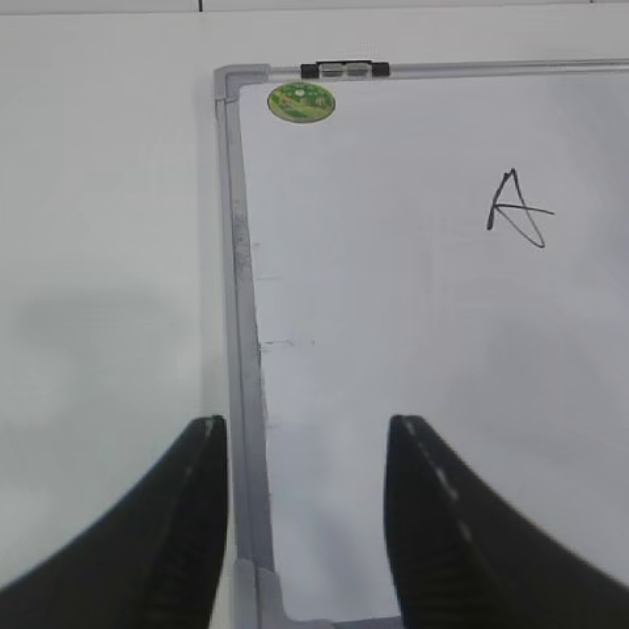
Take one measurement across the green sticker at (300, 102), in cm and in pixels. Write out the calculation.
Physical size ≈ 5.5 cm
Edges: (267, 102), (334, 102)
Size in the image = 334 - 267 = 67 px
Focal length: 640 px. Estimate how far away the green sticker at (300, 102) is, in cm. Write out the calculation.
Distance = focal length * physical size / size in the image = 640 * 5.5 / 67 = 52.5 cm
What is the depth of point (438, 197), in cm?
46.5
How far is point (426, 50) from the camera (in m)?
0.590
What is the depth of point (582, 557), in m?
0.303
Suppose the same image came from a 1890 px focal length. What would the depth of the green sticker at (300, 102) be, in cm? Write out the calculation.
Distance = focal length * physical size / size in the image = 1890 * 5.5 / 67 = 155.1 cm
